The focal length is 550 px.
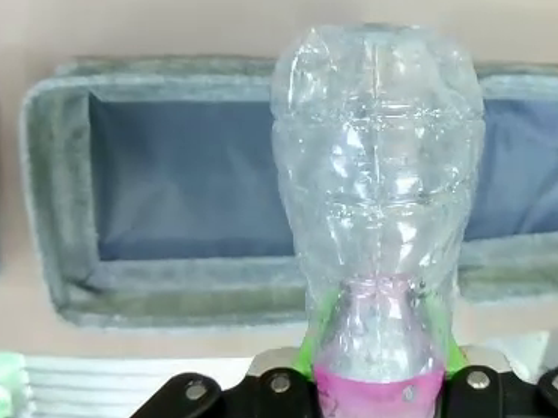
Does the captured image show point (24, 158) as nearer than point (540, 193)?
Yes

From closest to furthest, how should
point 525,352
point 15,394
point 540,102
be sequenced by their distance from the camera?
point 540,102, point 15,394, point 525,352

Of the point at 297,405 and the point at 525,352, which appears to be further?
the point at 525,352

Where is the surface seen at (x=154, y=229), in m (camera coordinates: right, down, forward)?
(-0.119, 0.020, 0.510)

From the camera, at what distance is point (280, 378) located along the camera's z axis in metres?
0.111

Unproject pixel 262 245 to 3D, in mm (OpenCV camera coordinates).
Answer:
(-16, 36, 530)

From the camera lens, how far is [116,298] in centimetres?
50.9

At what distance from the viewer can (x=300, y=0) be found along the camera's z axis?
451mm

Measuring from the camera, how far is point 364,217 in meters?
0.105

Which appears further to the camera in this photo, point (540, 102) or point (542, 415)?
point (540, 102)

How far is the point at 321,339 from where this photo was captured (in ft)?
0.364

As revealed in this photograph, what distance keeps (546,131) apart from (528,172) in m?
0.048

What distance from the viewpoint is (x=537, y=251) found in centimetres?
56.3

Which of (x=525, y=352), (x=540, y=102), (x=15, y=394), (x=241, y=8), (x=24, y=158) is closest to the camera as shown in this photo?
(x=24, y=158)

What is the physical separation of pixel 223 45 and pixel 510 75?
0.251 meters

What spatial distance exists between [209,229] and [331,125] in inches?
16.52

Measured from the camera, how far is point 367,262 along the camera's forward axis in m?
0.105

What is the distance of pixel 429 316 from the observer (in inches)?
4.18

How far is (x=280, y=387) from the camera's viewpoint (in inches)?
4.27

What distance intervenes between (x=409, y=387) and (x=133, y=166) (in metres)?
0.419

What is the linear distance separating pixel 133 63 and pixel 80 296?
0.221 m

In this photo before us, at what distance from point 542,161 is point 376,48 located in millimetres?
496

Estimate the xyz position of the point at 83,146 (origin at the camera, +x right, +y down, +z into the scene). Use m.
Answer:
(-0.177, -0.054, 0.468)
